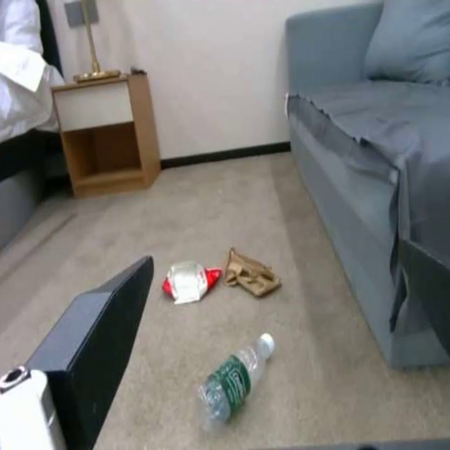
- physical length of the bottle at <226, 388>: 176 mm
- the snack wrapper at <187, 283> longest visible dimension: 117 mm
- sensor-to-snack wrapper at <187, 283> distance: 812 mm
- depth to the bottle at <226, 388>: 491 mm
